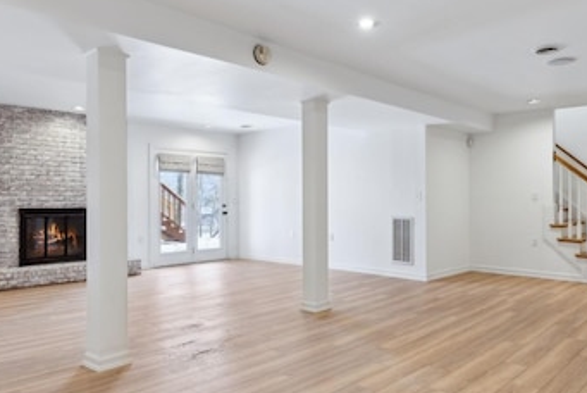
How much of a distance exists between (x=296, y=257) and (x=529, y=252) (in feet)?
12.9

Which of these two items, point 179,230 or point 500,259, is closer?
point 500,259

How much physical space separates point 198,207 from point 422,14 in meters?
6.61

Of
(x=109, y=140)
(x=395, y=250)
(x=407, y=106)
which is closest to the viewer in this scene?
(x=109, y=140)

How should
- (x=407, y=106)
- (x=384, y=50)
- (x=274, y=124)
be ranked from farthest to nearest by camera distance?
(x=274, y=124)
(x=407, y=106)
(x=384, y=50)

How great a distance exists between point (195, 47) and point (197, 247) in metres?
6.03

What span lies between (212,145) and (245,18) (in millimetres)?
5994

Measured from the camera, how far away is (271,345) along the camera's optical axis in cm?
398

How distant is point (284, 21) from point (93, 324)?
260 centimetres

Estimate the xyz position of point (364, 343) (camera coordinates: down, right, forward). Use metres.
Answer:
(1.21, 0.59, 3.96)

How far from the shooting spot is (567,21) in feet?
11.4

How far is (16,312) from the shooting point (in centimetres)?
535

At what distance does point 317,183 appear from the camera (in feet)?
16.8

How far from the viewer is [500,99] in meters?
6.29

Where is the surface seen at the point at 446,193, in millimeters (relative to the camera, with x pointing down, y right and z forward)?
(-43, 2414, 7404)

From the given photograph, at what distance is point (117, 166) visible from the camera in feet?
11.9

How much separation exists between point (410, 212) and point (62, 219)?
516cm

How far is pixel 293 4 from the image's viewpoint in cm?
332

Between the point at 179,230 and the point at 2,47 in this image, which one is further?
the point at 179,230

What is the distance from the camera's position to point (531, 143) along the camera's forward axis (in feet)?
23.5

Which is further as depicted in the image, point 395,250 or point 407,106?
point 395,250

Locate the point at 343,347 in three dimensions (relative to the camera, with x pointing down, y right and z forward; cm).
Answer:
(121, 42, 389)

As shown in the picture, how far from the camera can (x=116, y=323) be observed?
3.62m
